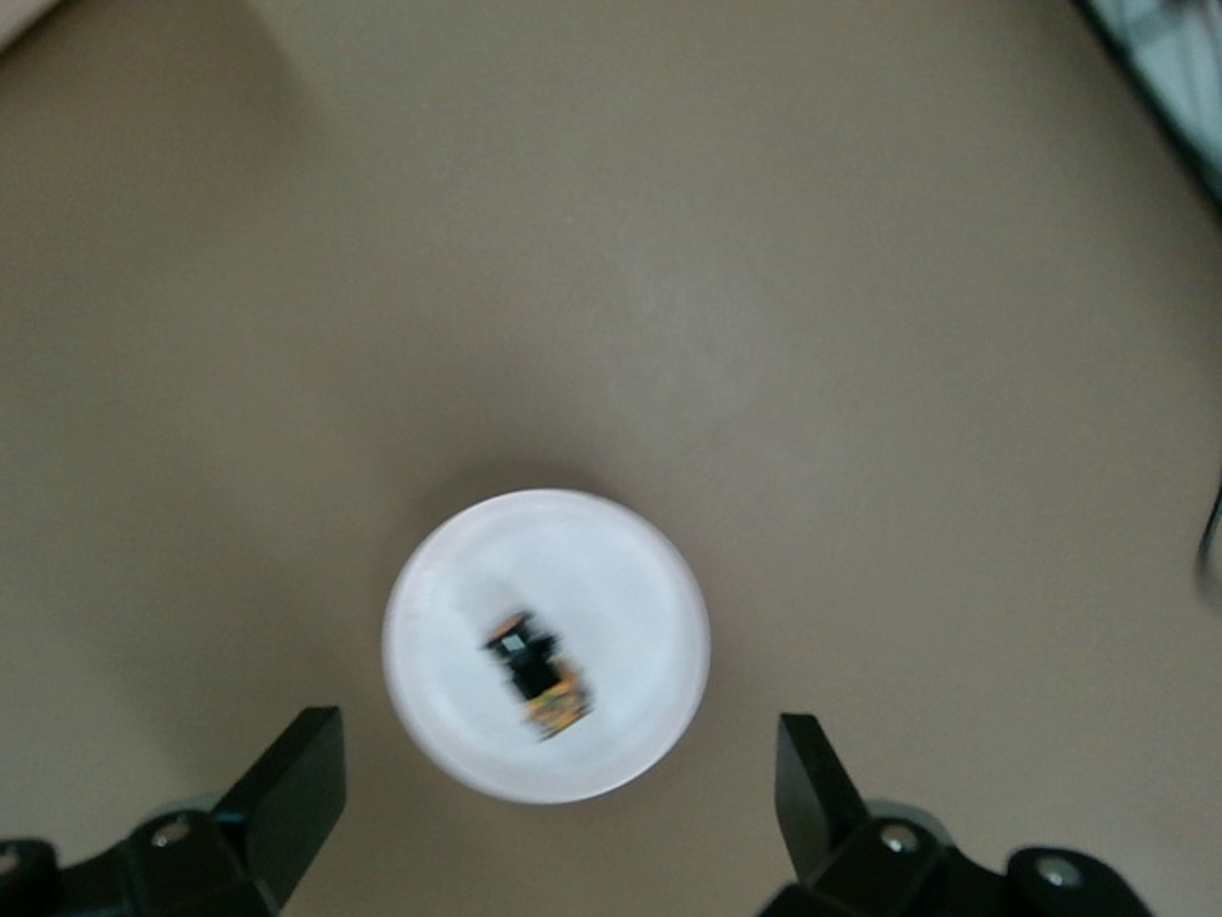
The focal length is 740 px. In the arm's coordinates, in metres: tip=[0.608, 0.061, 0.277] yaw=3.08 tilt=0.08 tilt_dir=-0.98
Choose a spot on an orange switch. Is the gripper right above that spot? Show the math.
Orange switch: at (535, 681)
Going straight down, the gripper lands at: (616, 541)
Offset right in the image ≈ -0.045 m
Offset up in the image ≈ -0.075 m
Image right, in the arm's axes = (cos(yaw), sin(yaw)) = (cos(3.08), sin(3.08)) = (-0.998, 0.062)
Image up, in the arm's axes = (-sin(yaw), cos(yaw)) = (-0.062, -0.998)
Move = offset right × image right + offset up × image up = -0.045 × (-0.998, 0.062) + (-0.075) × (-0.062, -0.998) = (0.050, 0.072) m
Goal = tip + move = (0.608, 0.061) + (0.050, 0.072) = (0.658, 0.133) m
Distance to move = √(0.050² + 0.072²) = 0.088 m
Lined up (within 0.02 m)? 0.088 ≥ 0.02, so no
